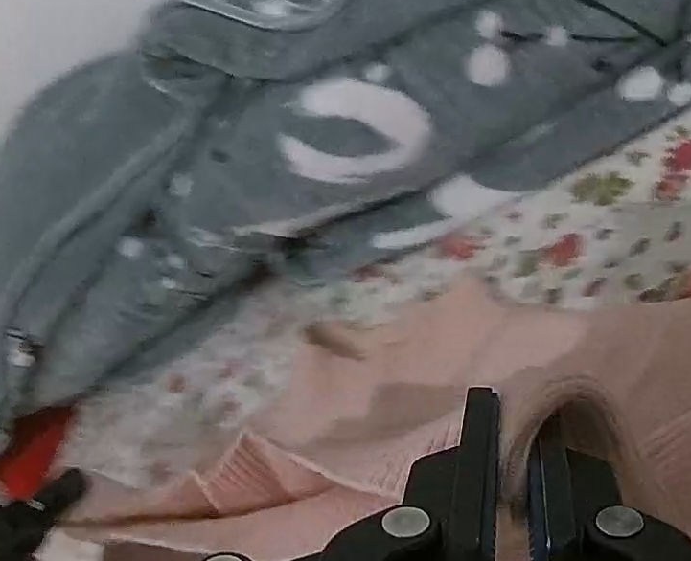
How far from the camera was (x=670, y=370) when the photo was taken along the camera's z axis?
0.174m

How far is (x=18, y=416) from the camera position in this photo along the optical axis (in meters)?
0.853

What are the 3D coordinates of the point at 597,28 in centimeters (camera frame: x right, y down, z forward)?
(11.5, -12.2, 24.5)

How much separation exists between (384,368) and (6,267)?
48.3 centimetres

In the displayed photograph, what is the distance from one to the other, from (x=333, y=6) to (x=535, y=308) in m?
0.223

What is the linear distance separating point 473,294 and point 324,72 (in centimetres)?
16.6

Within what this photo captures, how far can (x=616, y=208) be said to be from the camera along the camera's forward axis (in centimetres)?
25.3

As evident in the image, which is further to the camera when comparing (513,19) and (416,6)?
(416,6)

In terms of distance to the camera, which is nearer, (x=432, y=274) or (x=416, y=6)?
(x=416, y=6)

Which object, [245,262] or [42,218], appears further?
[42,218]

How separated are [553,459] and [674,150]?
20.9 centimetres

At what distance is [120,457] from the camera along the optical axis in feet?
1.918

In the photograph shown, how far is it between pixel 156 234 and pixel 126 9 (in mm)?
416

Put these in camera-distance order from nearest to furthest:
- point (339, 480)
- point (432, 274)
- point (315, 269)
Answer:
point (339, 480) → point (432, 274) → point (315, 269)

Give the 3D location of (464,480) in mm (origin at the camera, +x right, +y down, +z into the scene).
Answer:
(18, 32, 90)

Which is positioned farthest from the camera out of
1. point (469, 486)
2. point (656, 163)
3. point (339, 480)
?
point (656, 163)

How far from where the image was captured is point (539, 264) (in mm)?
276

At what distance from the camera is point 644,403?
0.172 meters

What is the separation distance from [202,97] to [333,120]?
152mm

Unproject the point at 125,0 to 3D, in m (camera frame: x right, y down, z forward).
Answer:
(-0.321, -0.361, 0.701)

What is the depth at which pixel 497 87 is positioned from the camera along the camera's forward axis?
28.4 centimetres

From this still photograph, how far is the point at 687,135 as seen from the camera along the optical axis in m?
0.235

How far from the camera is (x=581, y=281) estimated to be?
248 mm
